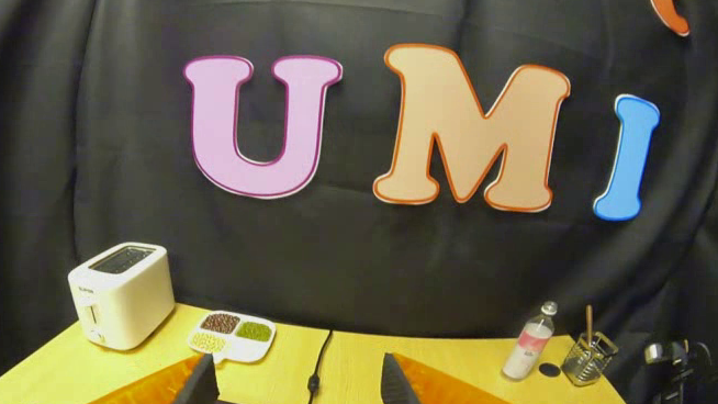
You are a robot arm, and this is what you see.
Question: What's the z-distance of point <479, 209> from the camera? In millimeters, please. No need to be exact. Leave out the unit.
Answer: 605

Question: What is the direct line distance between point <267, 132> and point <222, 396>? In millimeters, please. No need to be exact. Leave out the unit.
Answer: 511

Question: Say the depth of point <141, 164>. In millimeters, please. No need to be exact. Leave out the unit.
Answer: 598

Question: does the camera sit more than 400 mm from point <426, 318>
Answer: Yes

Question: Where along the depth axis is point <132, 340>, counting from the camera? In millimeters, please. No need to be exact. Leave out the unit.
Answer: 466

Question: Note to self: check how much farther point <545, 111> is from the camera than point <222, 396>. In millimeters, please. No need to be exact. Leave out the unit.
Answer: 103

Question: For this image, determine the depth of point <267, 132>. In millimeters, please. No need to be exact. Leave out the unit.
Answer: 587

